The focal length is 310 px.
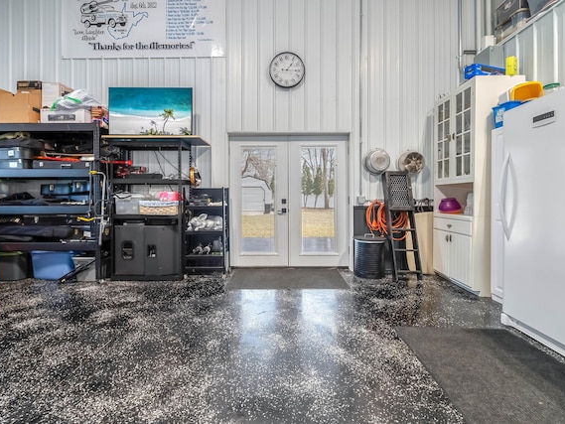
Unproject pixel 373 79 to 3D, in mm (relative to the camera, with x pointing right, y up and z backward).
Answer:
(1317, 1900, -4445)

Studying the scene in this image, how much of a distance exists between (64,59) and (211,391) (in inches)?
201

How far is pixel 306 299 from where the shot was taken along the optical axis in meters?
3.24

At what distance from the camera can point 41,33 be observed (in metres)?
4.58

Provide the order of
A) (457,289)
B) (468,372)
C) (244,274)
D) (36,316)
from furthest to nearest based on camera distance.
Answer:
1. (244,274)
2. (457,289)
3. (36,316)
4. (468,372)

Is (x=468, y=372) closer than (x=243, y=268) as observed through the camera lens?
Yes

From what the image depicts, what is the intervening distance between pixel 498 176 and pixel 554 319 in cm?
143

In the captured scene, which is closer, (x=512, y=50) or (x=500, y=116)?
(x=500, y=116)

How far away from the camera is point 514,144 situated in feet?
7.46

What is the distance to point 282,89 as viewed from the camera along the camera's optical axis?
4478mm

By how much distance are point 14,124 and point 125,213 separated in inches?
67.6

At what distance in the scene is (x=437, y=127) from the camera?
163 inches

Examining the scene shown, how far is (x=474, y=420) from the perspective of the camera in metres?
1.43

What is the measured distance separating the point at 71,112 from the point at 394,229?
4391mm

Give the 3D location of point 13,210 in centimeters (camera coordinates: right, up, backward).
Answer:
(-336, 3, -399)

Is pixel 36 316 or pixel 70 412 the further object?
pixel 36 316

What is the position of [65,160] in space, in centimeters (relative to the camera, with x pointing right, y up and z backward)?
(-274, 65, -401)

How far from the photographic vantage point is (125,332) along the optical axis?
8.07 feet

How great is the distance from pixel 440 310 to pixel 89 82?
5.35 metres

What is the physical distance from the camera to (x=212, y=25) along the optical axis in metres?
4.46

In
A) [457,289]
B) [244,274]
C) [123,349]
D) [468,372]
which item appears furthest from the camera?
[244,274]

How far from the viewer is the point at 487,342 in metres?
2.22

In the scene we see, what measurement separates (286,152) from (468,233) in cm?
260
